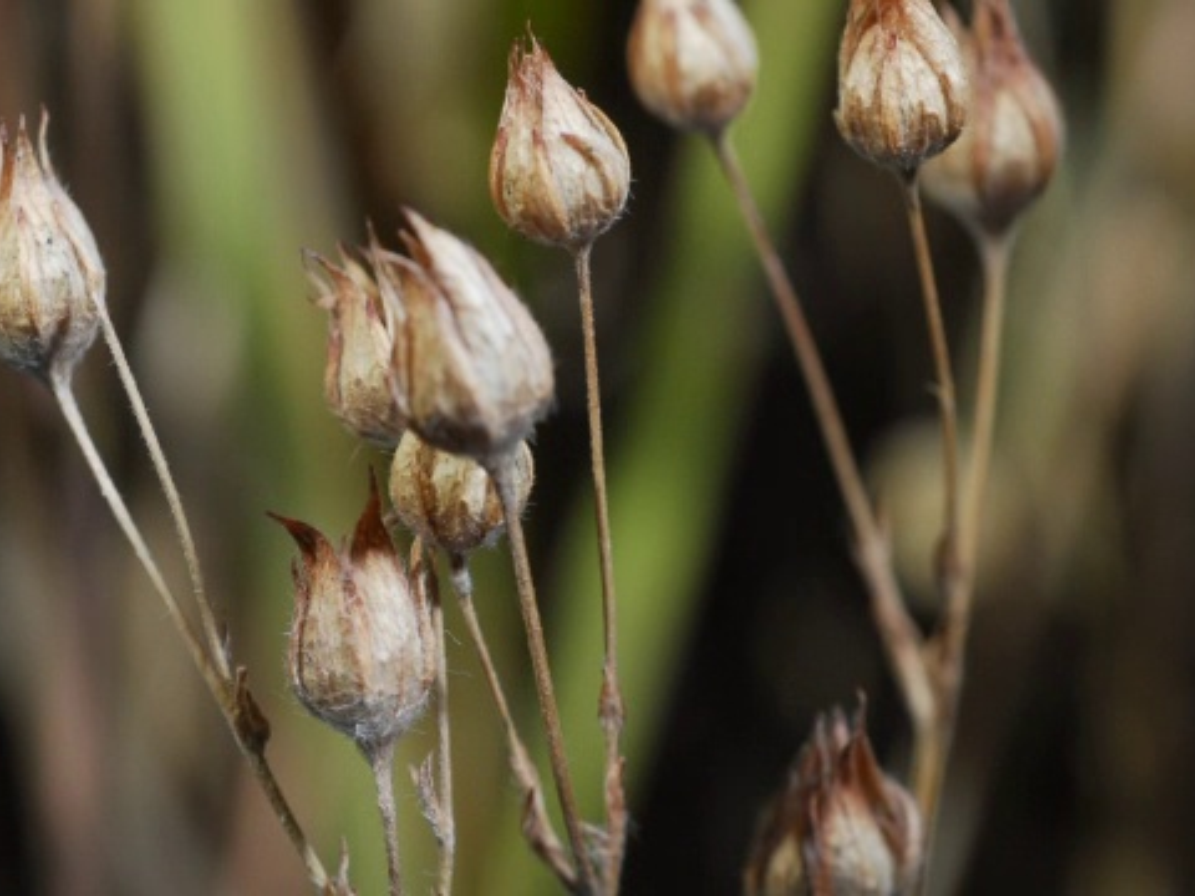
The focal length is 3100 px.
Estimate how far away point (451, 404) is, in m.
0.087
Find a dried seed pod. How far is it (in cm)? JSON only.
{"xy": [359, 633], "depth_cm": 9.1}
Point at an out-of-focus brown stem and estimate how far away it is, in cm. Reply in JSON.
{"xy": [842, 461], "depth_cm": 10.8}
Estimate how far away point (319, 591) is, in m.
0.091
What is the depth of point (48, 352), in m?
0.096
